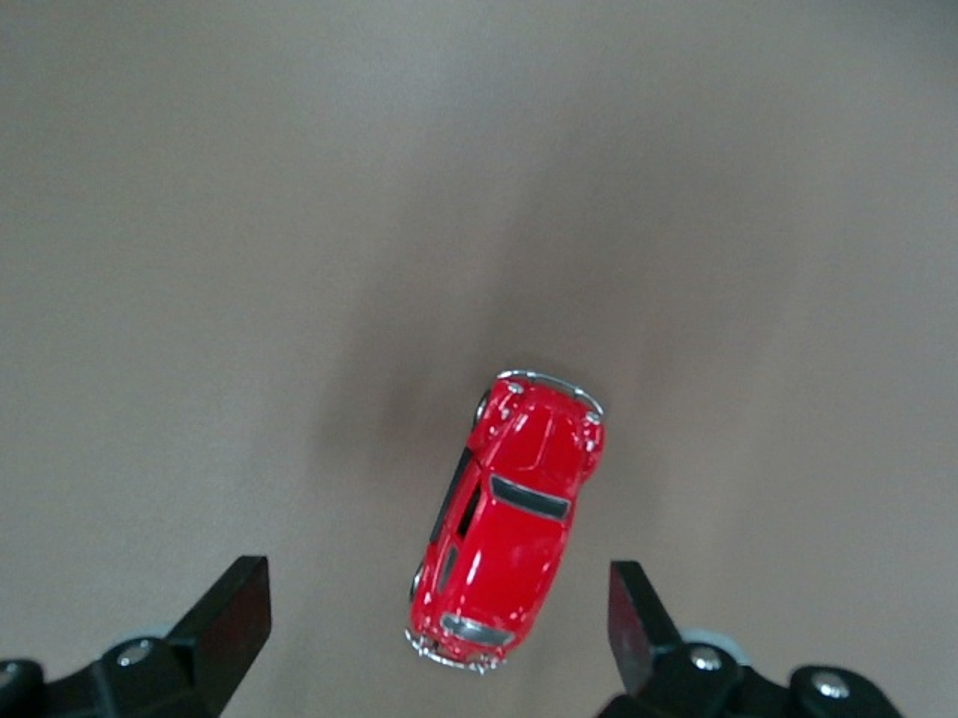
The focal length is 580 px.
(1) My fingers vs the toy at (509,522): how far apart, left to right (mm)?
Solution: 20 mm right
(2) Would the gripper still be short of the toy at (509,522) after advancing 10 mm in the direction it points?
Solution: yes
